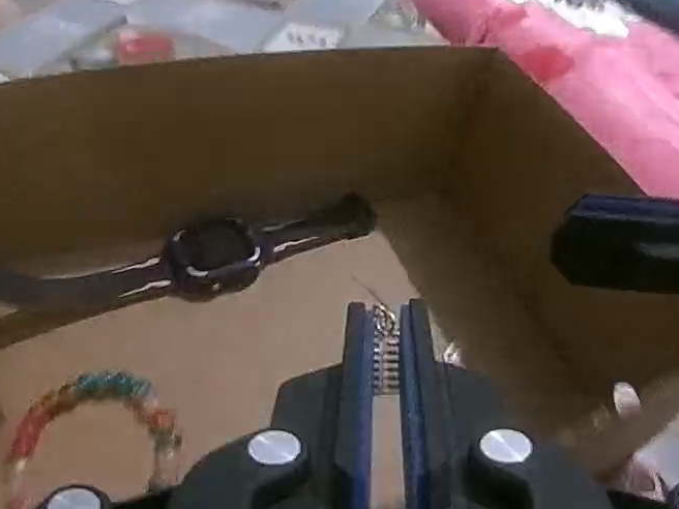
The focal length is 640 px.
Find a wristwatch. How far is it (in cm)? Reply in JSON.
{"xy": [210, 258], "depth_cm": 31.8}
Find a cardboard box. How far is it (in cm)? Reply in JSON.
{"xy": [469, 163], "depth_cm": 38.8}
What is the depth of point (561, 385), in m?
0.314
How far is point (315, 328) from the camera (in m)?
0.316
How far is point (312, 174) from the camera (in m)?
0.359
